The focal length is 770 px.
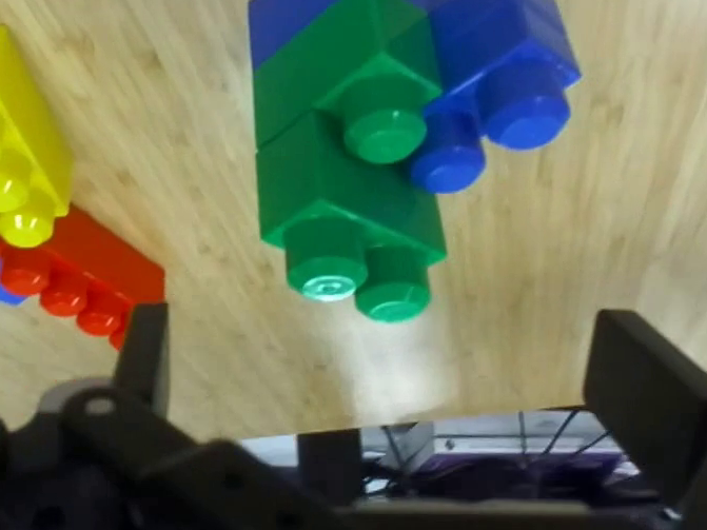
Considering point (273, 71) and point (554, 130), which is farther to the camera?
point (273, 71)

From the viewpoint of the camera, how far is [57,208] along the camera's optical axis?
0.368 metres

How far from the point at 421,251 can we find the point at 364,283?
2.4 centimetres

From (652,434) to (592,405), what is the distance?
0.079ft

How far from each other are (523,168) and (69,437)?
0.380 metres

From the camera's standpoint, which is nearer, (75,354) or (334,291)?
(334,291)

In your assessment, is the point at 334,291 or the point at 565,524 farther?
the point at 334,291

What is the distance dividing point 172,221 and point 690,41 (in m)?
0.288

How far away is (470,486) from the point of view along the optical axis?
919 mm

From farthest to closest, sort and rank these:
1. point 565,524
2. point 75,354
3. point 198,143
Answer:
point 75,354 → point 198,143 → point 565,524

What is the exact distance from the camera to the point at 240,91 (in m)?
0.368

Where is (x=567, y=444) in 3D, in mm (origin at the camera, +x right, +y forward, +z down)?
(239, 935, 204)

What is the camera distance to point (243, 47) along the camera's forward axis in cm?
34.2

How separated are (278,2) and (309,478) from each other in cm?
75.2

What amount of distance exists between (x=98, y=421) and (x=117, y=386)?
11mm

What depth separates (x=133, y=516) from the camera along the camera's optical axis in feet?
0.326

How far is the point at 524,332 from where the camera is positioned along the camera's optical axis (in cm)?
66.7

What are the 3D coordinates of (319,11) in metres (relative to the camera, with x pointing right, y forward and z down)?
(-0.012, 0.279, -0.092)

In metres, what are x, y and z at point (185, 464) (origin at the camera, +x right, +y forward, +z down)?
(-0.021, 0.094, 0.024)

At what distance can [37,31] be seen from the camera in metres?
0.317

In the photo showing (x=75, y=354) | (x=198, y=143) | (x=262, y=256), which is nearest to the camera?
(x=198, y=143)

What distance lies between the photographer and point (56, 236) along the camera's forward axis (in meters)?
0.414

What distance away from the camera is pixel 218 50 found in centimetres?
34.1
